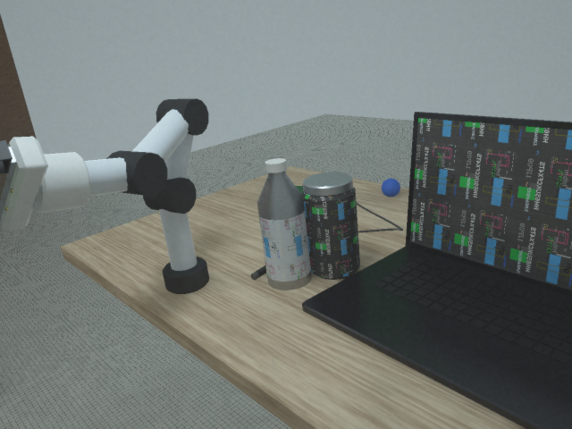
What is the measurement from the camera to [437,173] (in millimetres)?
756

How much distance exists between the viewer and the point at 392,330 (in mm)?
612

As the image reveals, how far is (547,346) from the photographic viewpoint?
21.76 inches

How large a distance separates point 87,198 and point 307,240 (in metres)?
0.333

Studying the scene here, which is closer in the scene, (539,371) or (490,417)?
(490,417)

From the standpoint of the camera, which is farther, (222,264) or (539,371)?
(222,264)

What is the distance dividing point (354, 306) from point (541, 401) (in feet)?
0.824

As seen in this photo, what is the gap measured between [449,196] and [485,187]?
0.060m

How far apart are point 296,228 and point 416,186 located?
20.9 cm

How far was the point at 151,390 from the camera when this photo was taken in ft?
6.491

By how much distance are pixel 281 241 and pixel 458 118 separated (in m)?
0.305

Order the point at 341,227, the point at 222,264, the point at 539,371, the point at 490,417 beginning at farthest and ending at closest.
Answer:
the point at 222,264 → the point at 341,227 → the point at 539,371 → the point at 490,417

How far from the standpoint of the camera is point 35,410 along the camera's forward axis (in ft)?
6.368

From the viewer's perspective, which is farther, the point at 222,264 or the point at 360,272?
the point at 222,264

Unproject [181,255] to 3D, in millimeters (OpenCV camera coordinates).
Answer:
(-158, 62, 769)

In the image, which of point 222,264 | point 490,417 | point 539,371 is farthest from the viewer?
point 222,264

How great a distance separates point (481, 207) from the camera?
2.330 ft

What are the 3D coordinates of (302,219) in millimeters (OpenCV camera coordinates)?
(24, 7, 734)

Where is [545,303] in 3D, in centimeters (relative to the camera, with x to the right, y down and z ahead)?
(32.2, 11.0, 62.7)

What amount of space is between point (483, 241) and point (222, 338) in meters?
0.386

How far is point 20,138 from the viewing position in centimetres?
49.9

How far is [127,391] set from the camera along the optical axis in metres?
1.989

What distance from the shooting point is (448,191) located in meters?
0.747
